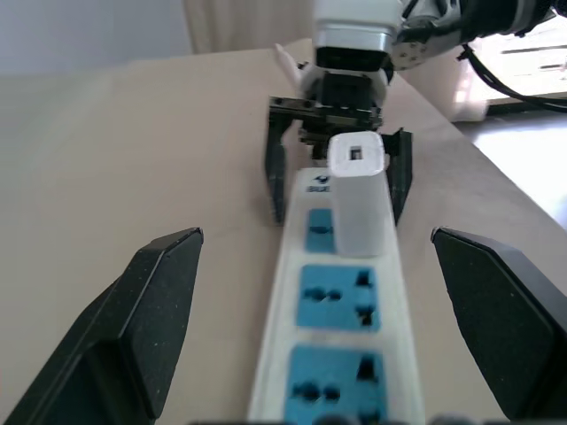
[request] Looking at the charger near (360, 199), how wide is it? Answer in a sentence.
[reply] I'd say 2.4cm.
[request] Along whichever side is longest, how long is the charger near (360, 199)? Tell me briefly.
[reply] 5.8cm or so.
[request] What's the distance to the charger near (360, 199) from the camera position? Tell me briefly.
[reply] About 14.9cm.
